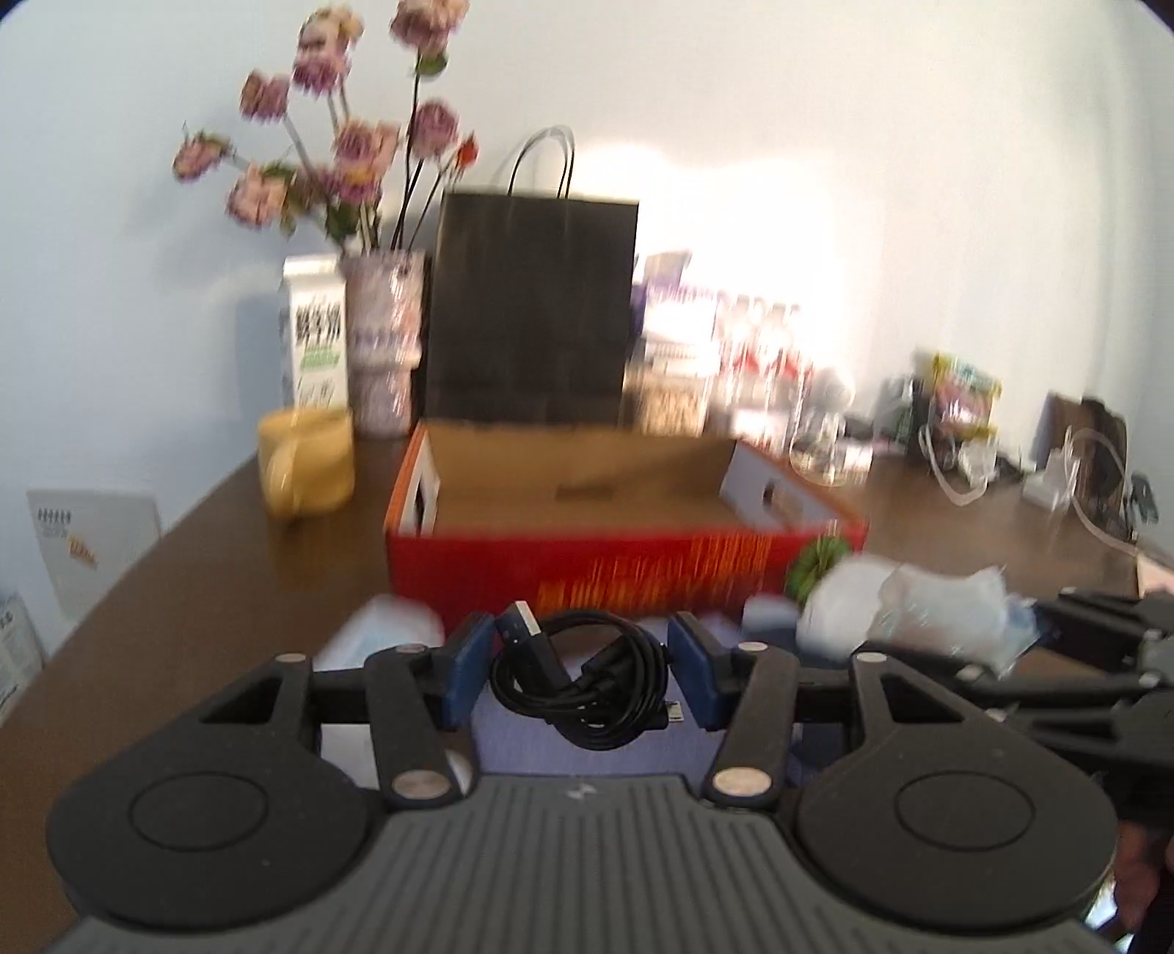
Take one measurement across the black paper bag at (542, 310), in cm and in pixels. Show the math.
Physical span ≈ 25.1 cm
Edge pixels: (430, 303), (629, 317)
Span in pixels = √((629 - 430)² + (317 - 303)²) = 199 px
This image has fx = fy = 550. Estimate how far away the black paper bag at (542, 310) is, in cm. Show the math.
Distance = focal length × physical span / span in pixels = 550 × 25.1 / 199 = 69.4 cm
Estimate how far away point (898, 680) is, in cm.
8.2
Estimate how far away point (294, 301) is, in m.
0.54
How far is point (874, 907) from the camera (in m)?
0.04
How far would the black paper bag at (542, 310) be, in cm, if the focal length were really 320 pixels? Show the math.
Distance = focal length × physical span / span in pixels = 320 × 25.1 / 199 = 40.4 cm
